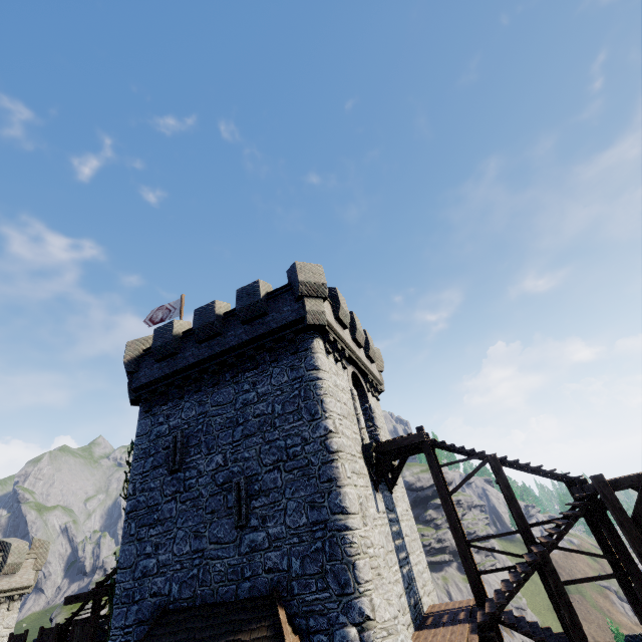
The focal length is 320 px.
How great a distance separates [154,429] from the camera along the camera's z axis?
14.7m

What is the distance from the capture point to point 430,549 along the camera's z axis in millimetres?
76500

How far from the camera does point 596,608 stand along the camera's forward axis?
71.7 meters

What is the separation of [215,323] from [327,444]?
763 cm

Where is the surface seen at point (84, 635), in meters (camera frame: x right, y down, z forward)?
(-10.61, 14.12, 14.41)

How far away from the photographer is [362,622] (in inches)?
335

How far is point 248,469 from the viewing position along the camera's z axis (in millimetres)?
11859

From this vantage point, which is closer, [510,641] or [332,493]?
[332,493]

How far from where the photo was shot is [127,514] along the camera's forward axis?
43.2ft

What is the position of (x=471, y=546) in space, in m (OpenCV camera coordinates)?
(5.52, 8.24, 11.74)

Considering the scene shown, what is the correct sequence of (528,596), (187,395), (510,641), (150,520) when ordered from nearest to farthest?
(150,520) < (187,395) < (510,641) < (528,596)

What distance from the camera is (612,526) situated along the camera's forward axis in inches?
411

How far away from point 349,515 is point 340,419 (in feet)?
10.4

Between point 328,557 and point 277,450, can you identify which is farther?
point 277,450

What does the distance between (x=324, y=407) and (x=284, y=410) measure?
1664 mm

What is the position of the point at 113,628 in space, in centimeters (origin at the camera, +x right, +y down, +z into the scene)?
(-724, 1075, 1122)

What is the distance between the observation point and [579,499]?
11.0 metres

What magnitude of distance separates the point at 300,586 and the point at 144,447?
9.08 m

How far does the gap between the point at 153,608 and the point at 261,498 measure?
5.15m

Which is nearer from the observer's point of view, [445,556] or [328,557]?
[328,557]

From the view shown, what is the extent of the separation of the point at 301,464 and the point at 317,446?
82 cm

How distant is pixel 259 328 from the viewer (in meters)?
14.2

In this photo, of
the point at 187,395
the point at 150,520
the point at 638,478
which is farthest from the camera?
the point at 187,395
